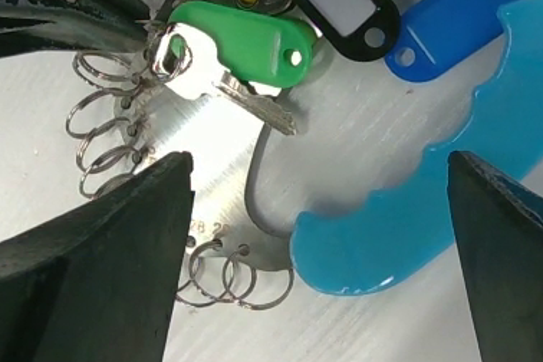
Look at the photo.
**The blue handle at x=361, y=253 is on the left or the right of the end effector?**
The answer is right.

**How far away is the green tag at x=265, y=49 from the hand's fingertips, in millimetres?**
41 millimetres, roughly.

